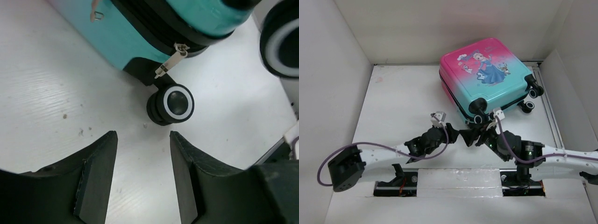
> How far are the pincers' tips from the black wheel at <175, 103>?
0.116 meters.
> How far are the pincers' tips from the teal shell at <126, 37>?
0.116 meters.
